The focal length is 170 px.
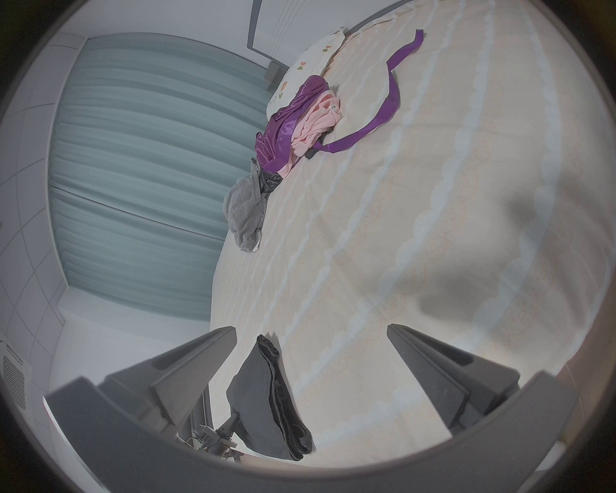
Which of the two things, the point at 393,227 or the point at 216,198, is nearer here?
the point at 393,227

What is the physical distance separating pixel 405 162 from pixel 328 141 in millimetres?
187

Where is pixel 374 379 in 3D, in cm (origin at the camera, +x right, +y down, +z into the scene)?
(5.8, 11.5, 11.4)

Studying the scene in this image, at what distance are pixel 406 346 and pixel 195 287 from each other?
2.445 metres

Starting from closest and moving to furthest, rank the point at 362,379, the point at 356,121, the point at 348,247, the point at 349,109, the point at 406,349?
the point at 406,349, the point at 362,379, the point at 348,247, the point at 356,121, the point at 349,109

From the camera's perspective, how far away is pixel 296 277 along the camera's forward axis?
257 millimetres

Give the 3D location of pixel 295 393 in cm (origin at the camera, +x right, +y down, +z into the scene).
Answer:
(-1.7, 20.7, 18.7)

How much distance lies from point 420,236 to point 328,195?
152 mm

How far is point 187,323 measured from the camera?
212.6 cm

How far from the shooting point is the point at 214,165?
50.93 inches

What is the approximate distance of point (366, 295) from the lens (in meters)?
0.149

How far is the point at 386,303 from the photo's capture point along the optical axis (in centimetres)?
13.0

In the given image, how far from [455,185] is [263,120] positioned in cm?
163.3

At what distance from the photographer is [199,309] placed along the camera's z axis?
214.9 centimetres

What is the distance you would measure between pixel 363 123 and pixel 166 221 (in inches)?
75.38

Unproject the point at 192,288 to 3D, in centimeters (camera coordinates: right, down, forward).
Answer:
(-152.9, 55.3, 190.2)

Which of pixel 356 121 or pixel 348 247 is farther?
pixel 356 121

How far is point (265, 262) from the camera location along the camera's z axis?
0.387 metres

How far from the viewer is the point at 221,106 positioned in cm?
103.4

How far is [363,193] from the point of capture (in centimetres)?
18.4

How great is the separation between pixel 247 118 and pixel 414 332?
169.7 cm

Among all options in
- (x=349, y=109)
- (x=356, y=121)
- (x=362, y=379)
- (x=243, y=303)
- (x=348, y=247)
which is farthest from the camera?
(x=243, y=303)

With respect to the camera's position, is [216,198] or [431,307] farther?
[216,198]
